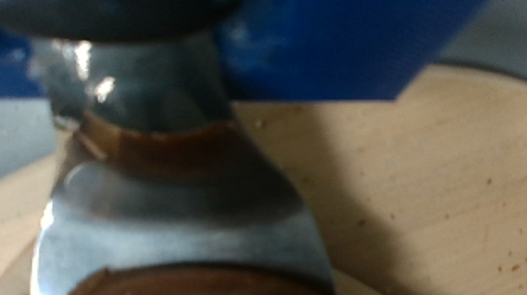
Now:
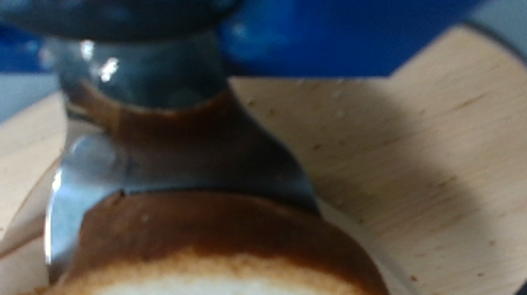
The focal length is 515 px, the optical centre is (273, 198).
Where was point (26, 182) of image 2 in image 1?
out of view
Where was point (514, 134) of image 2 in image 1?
out of view
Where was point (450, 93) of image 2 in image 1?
[525, 154]
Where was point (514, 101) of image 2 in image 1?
out of view
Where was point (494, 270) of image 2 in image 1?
out of view
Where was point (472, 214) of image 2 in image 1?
out of view
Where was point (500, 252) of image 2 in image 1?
out of view
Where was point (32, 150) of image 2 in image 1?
[4, 232]
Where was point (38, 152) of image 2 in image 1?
[11, 234]
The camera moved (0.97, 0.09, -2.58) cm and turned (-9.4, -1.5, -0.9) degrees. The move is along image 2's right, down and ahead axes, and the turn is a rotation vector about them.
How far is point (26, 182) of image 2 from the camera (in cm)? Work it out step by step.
In image 1: out of view, so can't triangulate
Depth by eye ≈ 12.8 cm
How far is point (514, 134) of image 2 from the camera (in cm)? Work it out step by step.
In image 1: out of view, so can't triangulate
Depth by eye ≈ 12.7 cm
